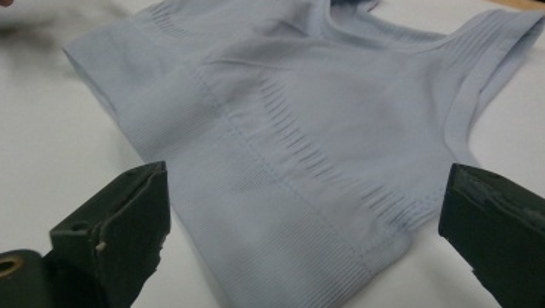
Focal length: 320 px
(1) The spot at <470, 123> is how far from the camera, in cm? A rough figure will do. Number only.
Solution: 21
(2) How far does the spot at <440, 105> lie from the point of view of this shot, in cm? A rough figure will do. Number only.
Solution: 22
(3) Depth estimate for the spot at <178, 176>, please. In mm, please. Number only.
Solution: 183
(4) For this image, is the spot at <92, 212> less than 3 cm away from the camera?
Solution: No
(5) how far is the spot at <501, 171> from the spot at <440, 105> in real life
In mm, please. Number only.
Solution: 56
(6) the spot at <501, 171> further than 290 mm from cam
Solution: No
